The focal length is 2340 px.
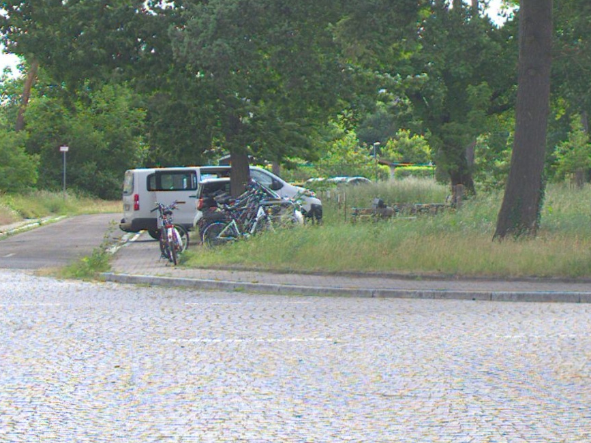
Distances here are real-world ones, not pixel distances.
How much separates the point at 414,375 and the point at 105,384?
93.5 inches

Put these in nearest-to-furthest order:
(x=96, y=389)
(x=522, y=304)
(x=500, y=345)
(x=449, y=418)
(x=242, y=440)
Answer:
1. (x=242, y=440)
2. (x=449, y=418)
3. (x=96, y=389)
4. (x=500, y=345)
5. (x=522, y=304)

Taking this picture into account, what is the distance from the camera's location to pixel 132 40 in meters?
49.8

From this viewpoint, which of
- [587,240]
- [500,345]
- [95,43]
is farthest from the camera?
[95,43]

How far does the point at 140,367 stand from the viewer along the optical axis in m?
18.2

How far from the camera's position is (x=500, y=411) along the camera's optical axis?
14763 millimetres

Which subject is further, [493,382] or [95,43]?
[95,43]

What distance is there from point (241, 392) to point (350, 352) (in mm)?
3757

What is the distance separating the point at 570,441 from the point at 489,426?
0.79m

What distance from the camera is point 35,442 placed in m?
13.1

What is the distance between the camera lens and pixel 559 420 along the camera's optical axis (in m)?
14.4

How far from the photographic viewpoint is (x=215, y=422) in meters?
14.2

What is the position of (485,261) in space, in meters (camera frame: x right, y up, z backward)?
(2.68, -0.56, -33.01)

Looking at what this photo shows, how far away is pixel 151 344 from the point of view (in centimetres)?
2051

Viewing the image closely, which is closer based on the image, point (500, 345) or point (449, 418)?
point (449, 418)

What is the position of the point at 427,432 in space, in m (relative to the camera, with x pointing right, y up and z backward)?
(0.76, -1.21, -13.54)

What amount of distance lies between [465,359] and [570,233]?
2055cm

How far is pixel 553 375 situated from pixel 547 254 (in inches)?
567

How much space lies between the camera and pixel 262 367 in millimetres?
18257

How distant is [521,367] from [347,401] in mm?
3031

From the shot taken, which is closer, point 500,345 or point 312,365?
point 312,365

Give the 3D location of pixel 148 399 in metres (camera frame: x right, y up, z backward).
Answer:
(-0.99, -1.18, -15.64)

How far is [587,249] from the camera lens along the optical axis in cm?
3752
